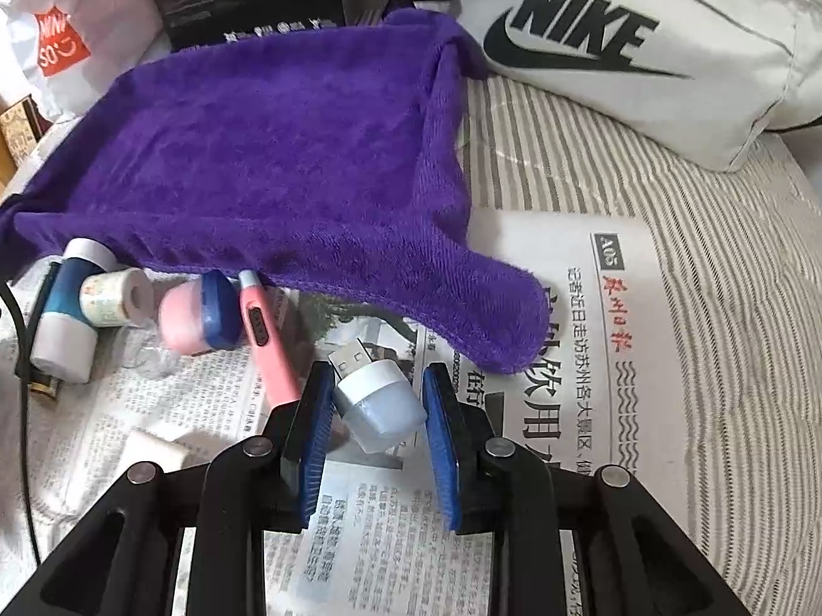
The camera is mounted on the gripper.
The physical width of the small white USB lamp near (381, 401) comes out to 0.022 metres.
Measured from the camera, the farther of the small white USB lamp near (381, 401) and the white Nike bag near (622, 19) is the white Nike bag.
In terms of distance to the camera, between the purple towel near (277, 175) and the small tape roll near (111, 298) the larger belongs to the purple towel.
